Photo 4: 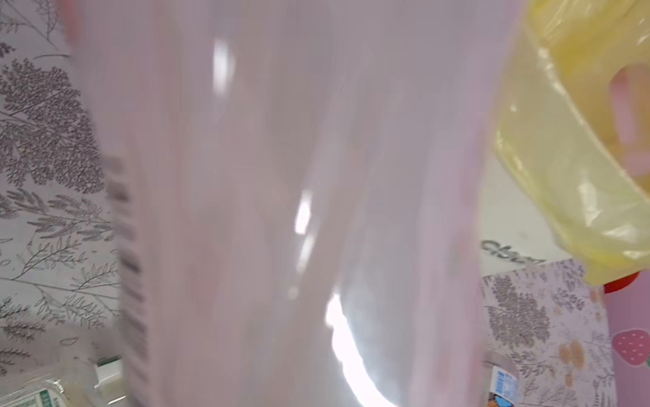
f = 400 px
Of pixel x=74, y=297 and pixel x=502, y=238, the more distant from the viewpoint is pixel x=74, y=297.
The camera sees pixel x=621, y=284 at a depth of 812 mm.
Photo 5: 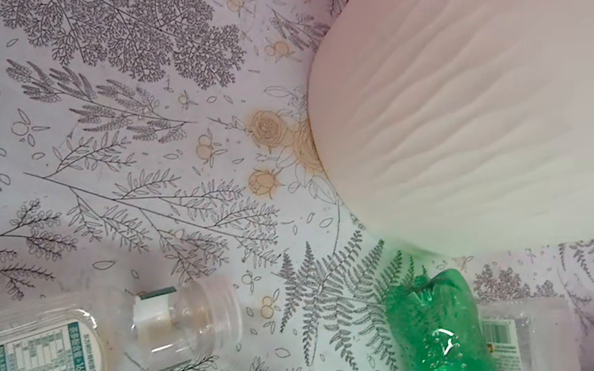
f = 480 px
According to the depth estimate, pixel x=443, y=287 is 319 mm from the camera.
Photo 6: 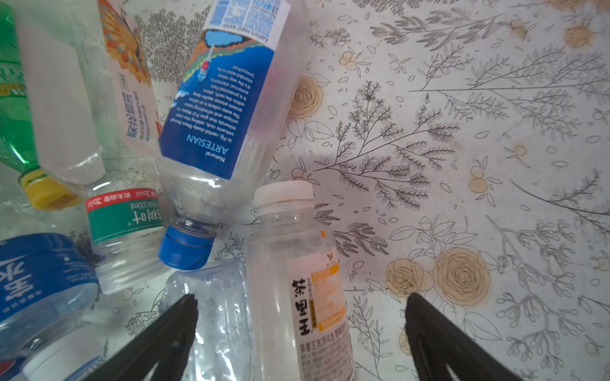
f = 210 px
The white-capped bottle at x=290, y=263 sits 112 mm from the camera.
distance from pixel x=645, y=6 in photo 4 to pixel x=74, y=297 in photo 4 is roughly 472 mm
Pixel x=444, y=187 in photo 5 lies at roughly 271 mm from the camera.
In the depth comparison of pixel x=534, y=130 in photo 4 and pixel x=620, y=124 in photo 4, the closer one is pixel x=534, y=130 in photo 4.
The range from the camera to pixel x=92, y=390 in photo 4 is 276 mm.
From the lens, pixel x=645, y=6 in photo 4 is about 320 mm away.
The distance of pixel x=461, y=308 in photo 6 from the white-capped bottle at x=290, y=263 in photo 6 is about 135 mm.
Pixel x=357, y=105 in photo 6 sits 182 mm from the camera.
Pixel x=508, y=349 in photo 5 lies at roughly 330 mm from the camera.
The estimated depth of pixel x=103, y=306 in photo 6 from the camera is 173 mm.
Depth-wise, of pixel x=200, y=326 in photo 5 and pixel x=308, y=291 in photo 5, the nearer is pixel x=200, y=326 in photo 5.
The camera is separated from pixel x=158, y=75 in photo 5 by 332 mm.
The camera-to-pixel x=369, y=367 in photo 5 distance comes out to 340 mm.
